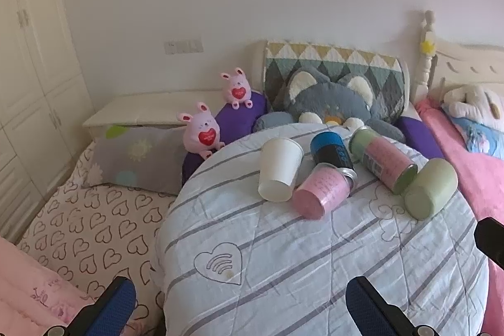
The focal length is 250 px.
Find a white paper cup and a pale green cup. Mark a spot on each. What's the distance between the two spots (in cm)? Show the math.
White paper cup: at (280, 175), depth: about 36.4 cm
Pale green cup: at (430, 188), depth: about 31.3 cm
Offset across the image: about 24.0 cm
Depth offset = 36.4 - 31.3 = 5.1 cm
Straight-line distance = sqrt(offset across the image^2 + depth offset^2) = sqrt(24.0^2 + 5.1^2) = 24.5 cm
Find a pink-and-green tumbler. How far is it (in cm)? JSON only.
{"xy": [385, 159], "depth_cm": 37.8}
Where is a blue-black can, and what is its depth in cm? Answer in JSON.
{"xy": [331, 149], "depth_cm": 39.0}
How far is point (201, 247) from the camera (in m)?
0.346
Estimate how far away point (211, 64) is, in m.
1.311
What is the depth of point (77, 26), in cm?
122.1
